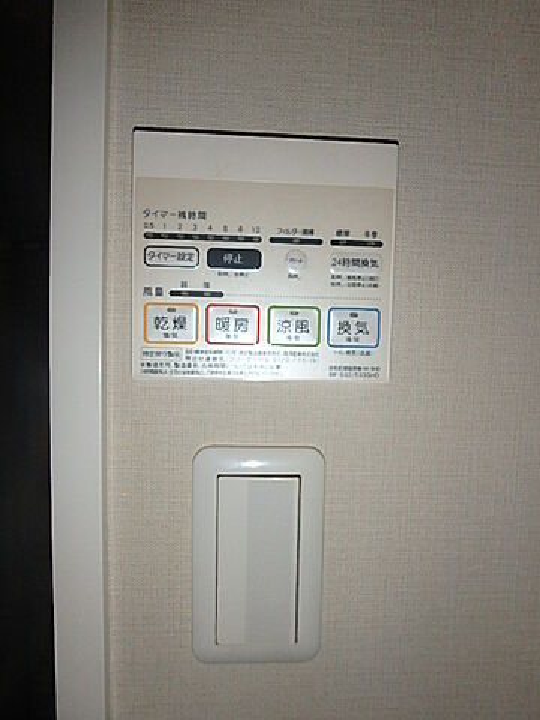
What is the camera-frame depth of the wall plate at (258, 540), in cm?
22.8
